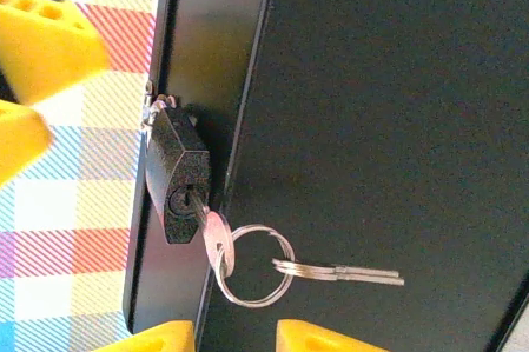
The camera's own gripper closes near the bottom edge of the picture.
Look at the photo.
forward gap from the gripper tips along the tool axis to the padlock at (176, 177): 2 inches.
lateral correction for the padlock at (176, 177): Left.
